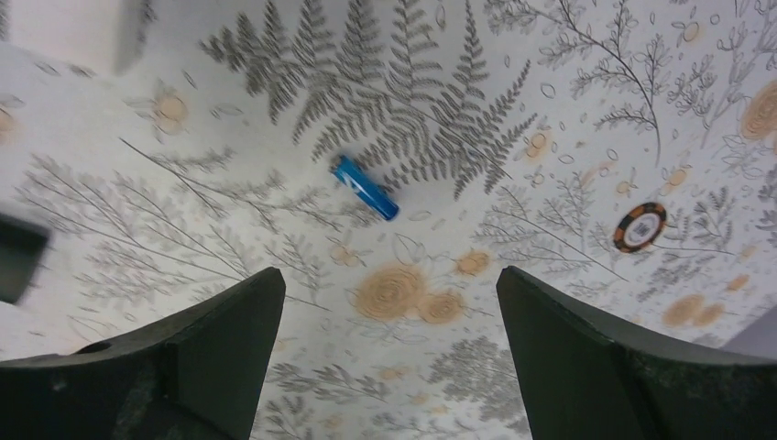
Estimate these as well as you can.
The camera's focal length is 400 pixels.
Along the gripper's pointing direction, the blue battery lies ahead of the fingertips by 6 cm.
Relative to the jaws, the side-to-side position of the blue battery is 2 cm to the left.
